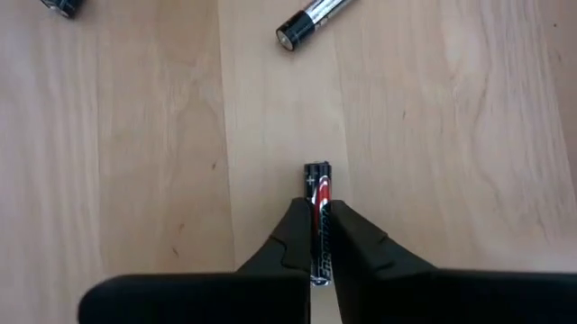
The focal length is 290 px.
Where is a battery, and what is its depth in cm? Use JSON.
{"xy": [317, 170], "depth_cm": 9.6}
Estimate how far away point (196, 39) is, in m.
0.101
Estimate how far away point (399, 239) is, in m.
0.101
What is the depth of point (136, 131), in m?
0.097
